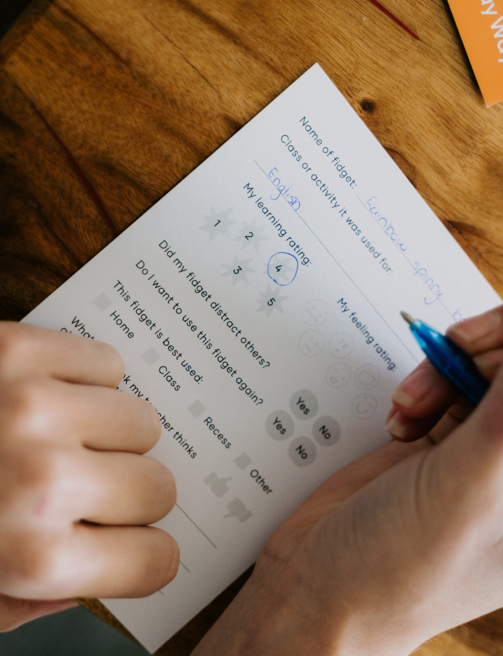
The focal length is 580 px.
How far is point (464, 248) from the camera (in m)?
0.177
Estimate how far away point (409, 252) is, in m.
0.177
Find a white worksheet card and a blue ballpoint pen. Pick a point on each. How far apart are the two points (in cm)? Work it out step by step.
White worksheet card: pixel (265, 325), depth ≈ 17.6 cm
Blue ballpoint pen: pixel (449, 360), depth ≈ 14.9 cm
Offset in the image plane ≈ 4.7 cm
Depth offset = 17.6 - 14.9 = 2.7 cm
Straight-line distance = sqrt(offset in the image plane^2 + depth offset^2) = sqrt(4.7^2 + 2.7^2) = 5.4 cm
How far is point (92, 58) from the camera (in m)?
0.171
